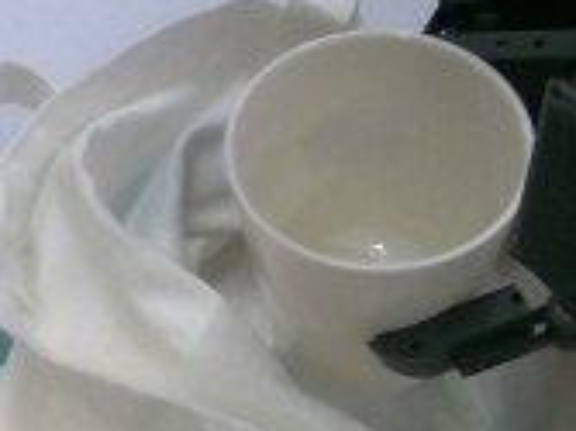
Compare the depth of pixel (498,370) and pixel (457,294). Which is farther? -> pixel (498,370)
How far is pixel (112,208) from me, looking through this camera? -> approximately 25.7 cm
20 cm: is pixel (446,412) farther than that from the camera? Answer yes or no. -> yes
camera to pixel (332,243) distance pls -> approximately 25.0 cm
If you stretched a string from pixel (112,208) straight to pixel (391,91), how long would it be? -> approximately 10.3 cm
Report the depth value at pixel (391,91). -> approximately 22.1 cm
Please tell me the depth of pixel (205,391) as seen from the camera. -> approximately 21.0 cm
